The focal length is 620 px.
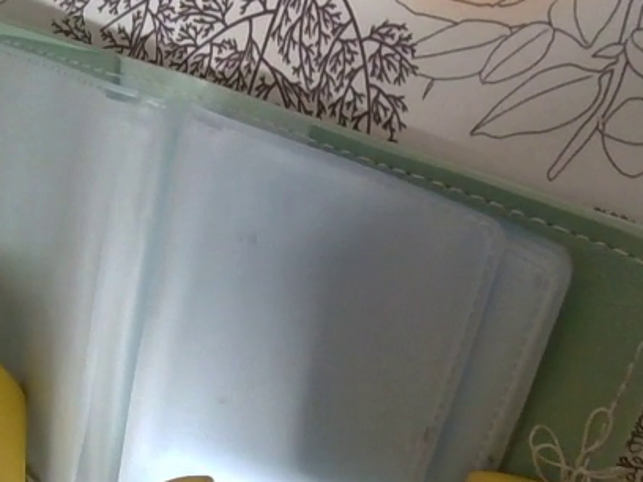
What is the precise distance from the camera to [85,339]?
13.4 cm

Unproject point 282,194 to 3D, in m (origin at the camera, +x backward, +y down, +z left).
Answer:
(-0.104, -0.008, 0.006)

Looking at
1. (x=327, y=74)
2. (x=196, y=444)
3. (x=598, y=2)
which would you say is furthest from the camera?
(x=196, y=444)

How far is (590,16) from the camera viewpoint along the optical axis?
80 millimetres

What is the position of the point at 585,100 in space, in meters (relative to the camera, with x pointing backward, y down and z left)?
(-0.081, -0.019, -0.035)

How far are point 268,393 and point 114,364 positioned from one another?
40 mm

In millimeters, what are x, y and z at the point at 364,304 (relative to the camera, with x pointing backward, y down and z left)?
(-98, 10, -7)

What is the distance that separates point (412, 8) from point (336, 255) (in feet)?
0.128

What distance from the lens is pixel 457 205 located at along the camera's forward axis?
0.089m

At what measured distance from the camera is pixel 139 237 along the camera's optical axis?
122 millimetres

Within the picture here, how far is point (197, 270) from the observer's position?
115 mm

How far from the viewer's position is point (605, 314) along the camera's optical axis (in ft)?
0.270

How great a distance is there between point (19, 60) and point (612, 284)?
0.404 feet

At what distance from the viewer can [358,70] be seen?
0.318 ft

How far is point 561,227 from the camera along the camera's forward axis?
0.274ft

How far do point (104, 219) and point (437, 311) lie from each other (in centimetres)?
7.1

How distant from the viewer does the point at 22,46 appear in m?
0.133

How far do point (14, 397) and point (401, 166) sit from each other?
10.4 cm

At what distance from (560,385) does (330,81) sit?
58 millimetres

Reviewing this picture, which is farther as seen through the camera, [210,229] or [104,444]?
[104,444]

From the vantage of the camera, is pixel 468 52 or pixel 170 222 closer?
pixel 468 52

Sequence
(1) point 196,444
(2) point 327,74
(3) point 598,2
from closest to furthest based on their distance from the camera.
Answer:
(3) point 598,2
(2) point 327,74
(1) point 196,444

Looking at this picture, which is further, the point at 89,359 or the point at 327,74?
the point at 89,359
